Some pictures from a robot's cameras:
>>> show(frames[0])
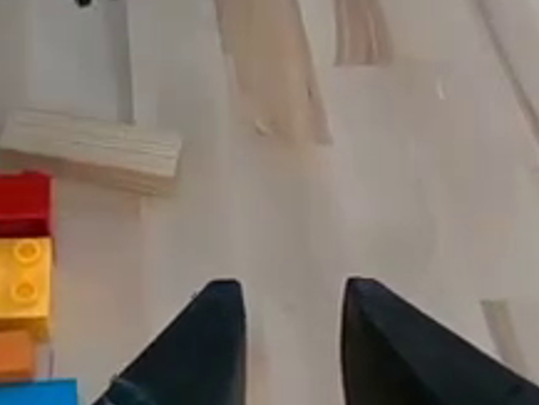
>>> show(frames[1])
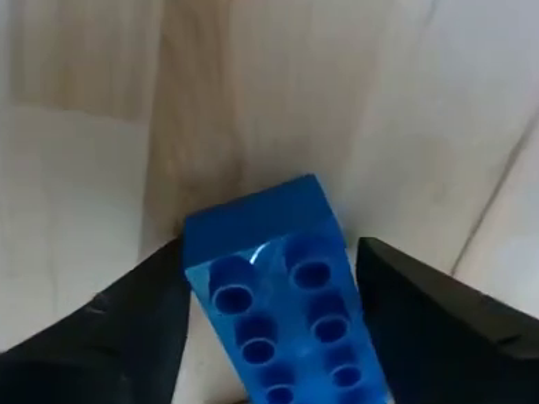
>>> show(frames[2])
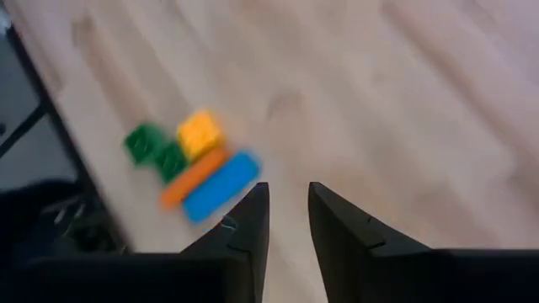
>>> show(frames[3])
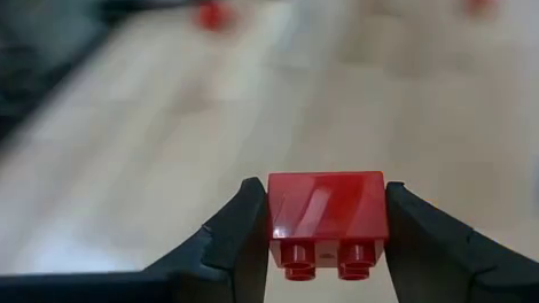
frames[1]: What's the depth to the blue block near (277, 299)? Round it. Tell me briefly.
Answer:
Close to 9 centimeters.
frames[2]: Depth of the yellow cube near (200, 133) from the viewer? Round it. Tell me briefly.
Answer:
24 centimeters.
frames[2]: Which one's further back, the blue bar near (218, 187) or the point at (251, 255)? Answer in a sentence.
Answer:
The blue bar near (218, 187), it's more distant.
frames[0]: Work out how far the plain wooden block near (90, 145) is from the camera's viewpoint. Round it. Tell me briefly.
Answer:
About 34 centimeters from the camera.
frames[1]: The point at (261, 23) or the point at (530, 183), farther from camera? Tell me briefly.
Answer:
the point at (530, 183)
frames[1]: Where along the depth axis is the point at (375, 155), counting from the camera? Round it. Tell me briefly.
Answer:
Depth: 10 centimeters.
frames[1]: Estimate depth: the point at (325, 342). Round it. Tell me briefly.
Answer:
10 centimeters, roughly.
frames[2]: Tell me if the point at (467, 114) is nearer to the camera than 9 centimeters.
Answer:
No.
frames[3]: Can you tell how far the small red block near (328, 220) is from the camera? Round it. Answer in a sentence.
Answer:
The small red block near (328, 220) sits about 9 centimeters away.
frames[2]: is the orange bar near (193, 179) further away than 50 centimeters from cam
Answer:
No.
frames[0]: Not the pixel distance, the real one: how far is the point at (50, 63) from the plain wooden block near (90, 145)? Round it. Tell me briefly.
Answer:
Close to 5 centimeters.
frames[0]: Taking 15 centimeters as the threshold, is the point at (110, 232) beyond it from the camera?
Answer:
Yes.
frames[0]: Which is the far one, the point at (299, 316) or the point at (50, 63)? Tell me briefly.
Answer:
The point at (50, 63).
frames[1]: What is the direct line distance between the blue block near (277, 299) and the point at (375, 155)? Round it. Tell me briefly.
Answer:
~4 centimeters
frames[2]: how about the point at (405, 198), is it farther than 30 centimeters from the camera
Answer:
No.
